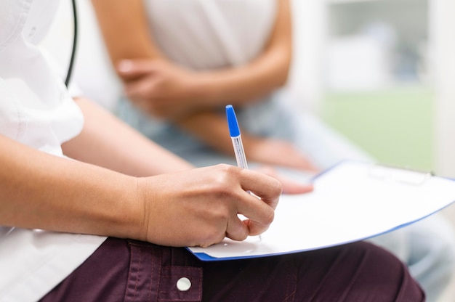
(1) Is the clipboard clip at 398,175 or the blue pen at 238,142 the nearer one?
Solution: the blue pen
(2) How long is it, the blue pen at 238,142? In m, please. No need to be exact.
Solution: 0.16 meters
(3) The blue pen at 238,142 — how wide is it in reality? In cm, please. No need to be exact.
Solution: 1 centimeter
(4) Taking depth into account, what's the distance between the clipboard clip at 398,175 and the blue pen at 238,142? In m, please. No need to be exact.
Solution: 0.26 meters
